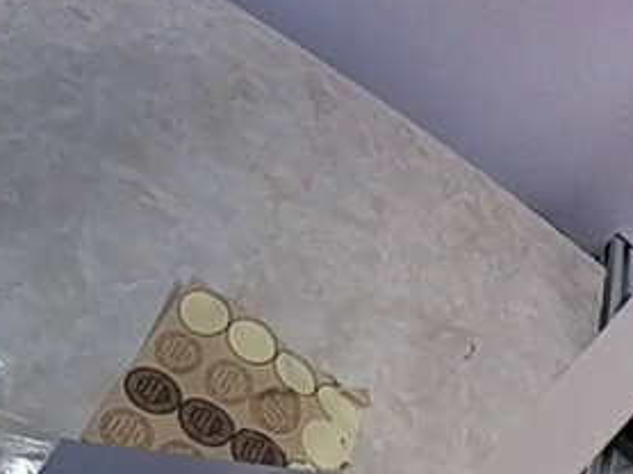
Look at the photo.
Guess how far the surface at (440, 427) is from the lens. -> Roughly 43.6cm
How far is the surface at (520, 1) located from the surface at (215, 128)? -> Roughly 34.0cm
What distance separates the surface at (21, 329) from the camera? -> Roughly 34.3cm
